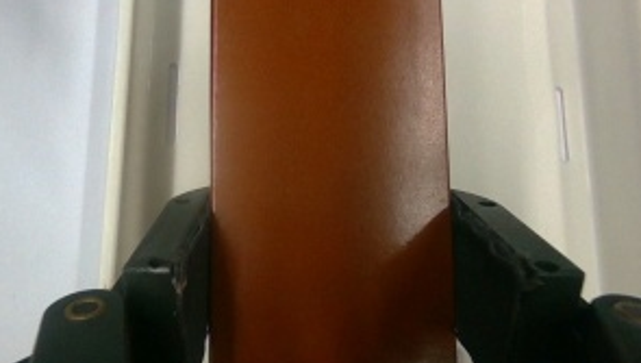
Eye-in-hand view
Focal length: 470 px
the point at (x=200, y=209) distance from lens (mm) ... 81
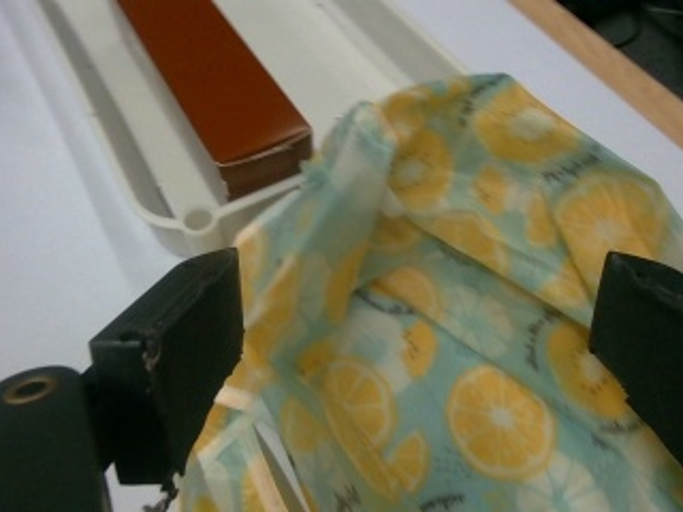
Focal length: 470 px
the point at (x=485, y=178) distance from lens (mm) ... 232
